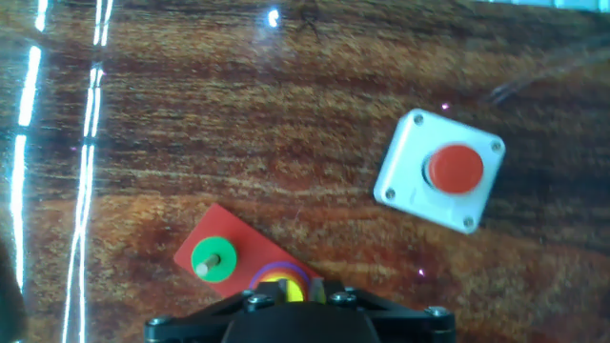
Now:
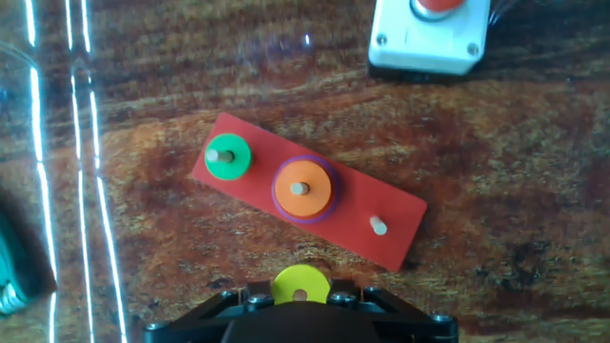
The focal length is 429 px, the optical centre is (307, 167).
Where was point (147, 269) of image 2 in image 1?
[122, 336]
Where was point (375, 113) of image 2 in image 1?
[366, 232]
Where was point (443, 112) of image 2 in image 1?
[427, 245]
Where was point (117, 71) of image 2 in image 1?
[128, 138]
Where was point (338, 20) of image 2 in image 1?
[351, 138]
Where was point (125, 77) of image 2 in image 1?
[135, 145]
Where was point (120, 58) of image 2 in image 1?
[134, 125]
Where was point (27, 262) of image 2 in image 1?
[2, 307]
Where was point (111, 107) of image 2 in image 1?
[115, 171]
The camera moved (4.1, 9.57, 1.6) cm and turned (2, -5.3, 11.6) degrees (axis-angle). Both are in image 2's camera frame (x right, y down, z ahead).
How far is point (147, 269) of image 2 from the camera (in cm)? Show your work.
Match in image 1: (122, 336)
Lens distortion: small
With the camera's turn undone = (122, 336) rotated by (-2, 5.3, -11.6) degrees = (203, 377)
Shift in y = 377 - 269 = 108 px
Pixels from centre = 377 - 167 = 210 px
Depth = (focal length * move down - pixels from centre * move ahead) / shift = (429 * 9.57 - 210 * 1.6) / 108 = (4105.53 - 336) / 108 = 3769.53 / 108 = 34.9 cm
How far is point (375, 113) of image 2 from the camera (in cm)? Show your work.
Match in image 1: (366, 232)
Lens distortion: small
With the camera's turn undone = (366, 232) rotated by (-2, 5.3, -11.6) degrees = (421, 231)
Shift in y = 231 - 113 = 118 px
Pixels from centre = 231 - 167 = 64 px
Depth = (focal length * move down - pixels from centre * move ahead) / shift = (429 * 9.57 - 64 * 1.6) / 118 = (4105.53 - 102.4) / 118 = 4003.13 / 118 = 33.9 cm
